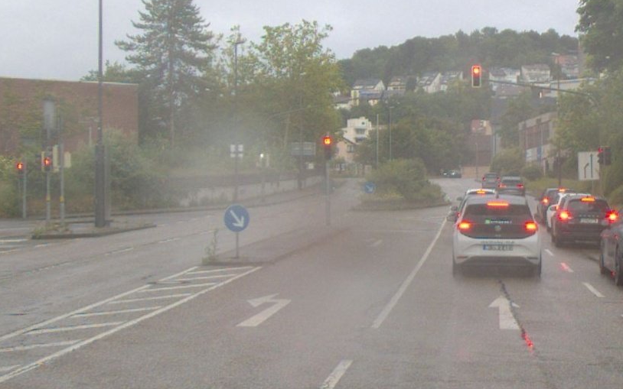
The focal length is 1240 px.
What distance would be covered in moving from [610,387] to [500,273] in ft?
44.0

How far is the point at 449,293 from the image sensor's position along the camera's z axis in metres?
19.9

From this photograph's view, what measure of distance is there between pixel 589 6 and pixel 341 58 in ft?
47.4

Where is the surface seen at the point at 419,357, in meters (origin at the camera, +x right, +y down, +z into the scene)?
(1.06, 1.54, 12.18)

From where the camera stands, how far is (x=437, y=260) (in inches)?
1151

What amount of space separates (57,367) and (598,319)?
7.41 meters

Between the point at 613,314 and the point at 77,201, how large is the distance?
2239 inches

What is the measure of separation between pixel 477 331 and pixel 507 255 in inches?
351

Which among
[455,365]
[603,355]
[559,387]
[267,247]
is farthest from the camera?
[267,247]

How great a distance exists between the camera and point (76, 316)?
16631 mm

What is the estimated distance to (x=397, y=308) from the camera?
1786cm

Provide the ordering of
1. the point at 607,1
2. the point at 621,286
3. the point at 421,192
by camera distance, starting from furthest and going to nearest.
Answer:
the point at 421,192
the point at 607,1
the point at 621,286

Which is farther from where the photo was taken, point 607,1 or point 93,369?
point 607,1

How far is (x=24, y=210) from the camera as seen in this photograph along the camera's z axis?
2707 inches

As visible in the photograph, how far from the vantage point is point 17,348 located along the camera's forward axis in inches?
527

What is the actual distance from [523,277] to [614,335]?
9335mm

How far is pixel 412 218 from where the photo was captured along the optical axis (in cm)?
5731

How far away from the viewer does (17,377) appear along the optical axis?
11.0 meters

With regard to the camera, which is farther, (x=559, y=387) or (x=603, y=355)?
(x=603, y=355)

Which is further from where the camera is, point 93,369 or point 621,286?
point 621,286

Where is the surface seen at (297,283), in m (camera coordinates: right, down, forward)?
(-0.24, 1.51, 22.32)

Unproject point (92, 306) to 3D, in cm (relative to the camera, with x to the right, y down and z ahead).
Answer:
(-306, 151, 1803)

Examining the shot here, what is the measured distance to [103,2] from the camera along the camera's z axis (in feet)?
156
